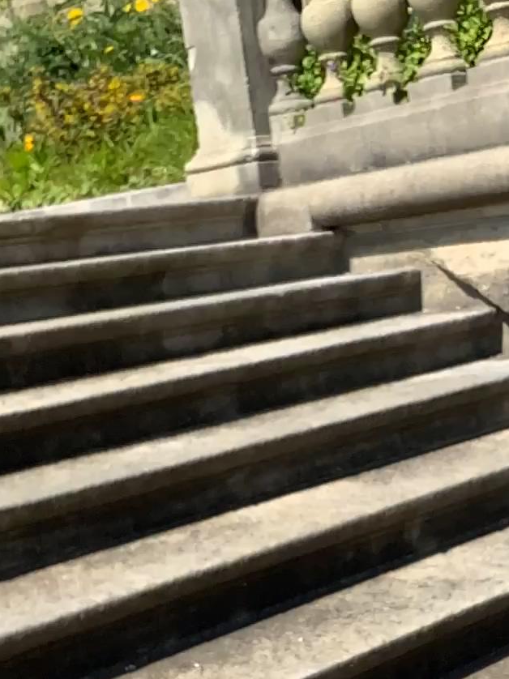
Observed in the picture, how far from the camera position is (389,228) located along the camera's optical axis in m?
4.01

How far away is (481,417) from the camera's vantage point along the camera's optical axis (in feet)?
11.6

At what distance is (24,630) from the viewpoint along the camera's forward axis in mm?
2264

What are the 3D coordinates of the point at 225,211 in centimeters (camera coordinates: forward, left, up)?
(426, 9, 41)

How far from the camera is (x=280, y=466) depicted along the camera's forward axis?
311cm

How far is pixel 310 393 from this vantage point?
347cm

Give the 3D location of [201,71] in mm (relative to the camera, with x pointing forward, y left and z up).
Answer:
(5095, 197, 1011)

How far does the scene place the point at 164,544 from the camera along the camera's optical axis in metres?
2.62

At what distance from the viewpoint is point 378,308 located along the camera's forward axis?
3.99 metres

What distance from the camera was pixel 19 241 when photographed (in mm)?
3952

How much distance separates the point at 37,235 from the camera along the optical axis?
13.1 feet
